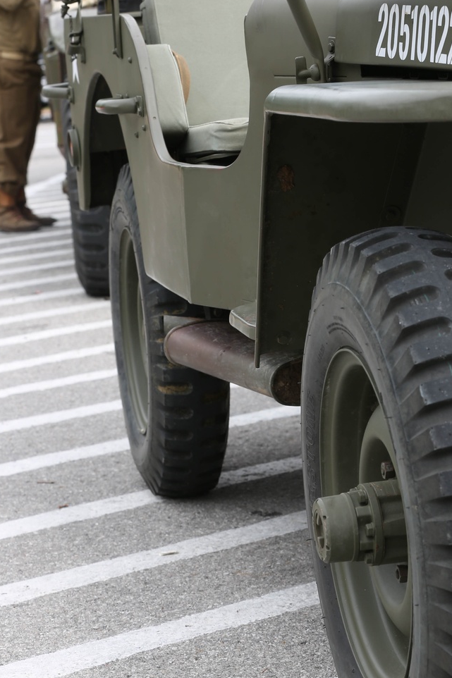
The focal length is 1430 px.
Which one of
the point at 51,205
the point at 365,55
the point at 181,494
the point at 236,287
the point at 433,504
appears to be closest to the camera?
the point at 433,504

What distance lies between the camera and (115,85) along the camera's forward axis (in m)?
4.35

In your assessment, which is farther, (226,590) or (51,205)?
(51,205)

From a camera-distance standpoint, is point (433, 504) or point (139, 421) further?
point (139, 421)

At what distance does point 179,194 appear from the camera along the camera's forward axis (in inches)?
143

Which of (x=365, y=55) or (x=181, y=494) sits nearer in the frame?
(x=365, y=55)

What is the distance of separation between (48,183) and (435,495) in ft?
42.5

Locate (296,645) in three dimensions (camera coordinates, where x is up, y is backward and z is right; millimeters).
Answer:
(-732, -3410, 168)

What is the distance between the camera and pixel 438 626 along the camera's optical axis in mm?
2273

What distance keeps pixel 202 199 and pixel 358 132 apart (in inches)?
27.0

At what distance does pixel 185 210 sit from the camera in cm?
361

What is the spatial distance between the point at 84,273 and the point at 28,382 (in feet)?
6.34

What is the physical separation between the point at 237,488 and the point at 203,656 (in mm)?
1350

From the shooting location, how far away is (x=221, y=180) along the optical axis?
344 centimetres

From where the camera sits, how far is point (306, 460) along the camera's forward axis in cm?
290

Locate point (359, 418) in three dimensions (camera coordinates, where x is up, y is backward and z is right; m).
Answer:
(-0.15, -2.78, 0.26)

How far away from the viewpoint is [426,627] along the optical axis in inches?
90.7

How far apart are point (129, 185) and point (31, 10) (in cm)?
662

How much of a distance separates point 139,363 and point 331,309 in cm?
236

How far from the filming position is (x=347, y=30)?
2846 millimetres

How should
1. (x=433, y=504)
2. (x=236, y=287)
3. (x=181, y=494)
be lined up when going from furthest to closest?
(x=181, y=494) → (x=236, y=287) → (x=433, y=504)

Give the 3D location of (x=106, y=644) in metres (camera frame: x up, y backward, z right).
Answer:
(-0.75, -3.50, -0.29)

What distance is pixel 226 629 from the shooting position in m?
3.54
